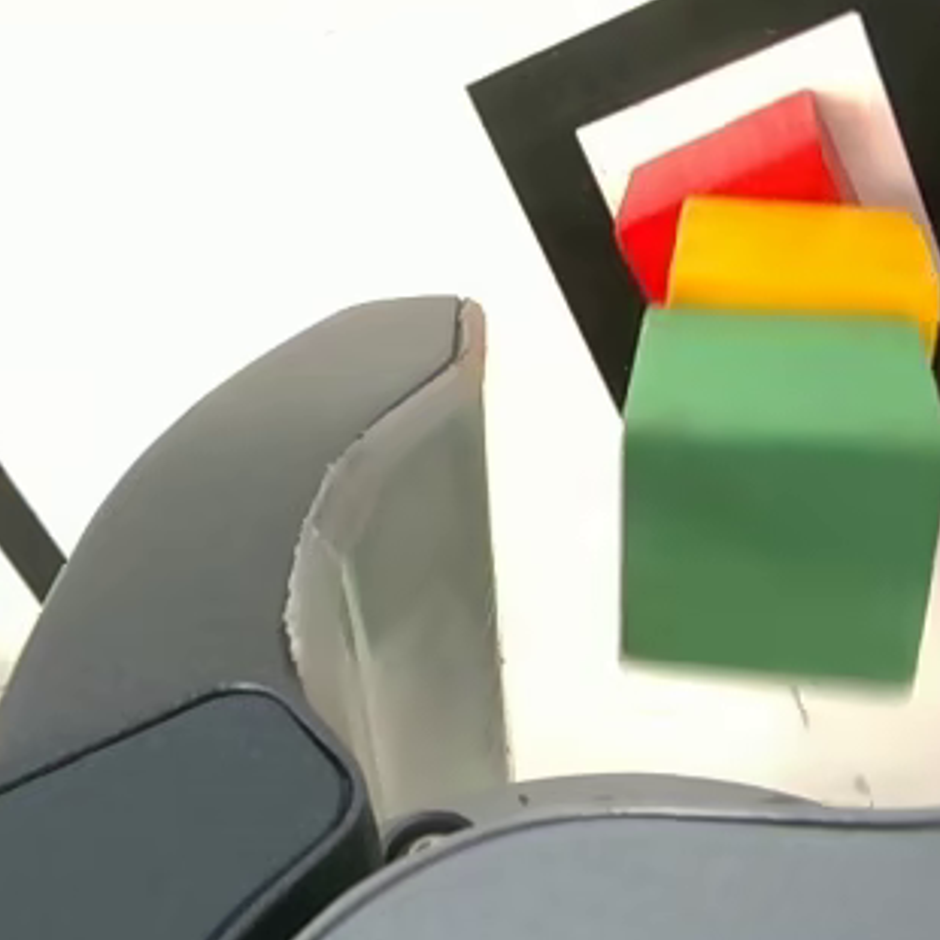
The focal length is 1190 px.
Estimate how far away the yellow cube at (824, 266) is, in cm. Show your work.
Real span ≈ 4.4 cm
Endpoints: (677, 237), (938, 289)
Span in pixels = √((938 - 677)² + (289 - 237)²) = 266 px
Depth = focal length × real span / span in pixels = 1190 × 4.4 / 266 = 19.7 cm
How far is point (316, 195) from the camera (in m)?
0.28
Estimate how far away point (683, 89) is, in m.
0.25
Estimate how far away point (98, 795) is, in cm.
6.9
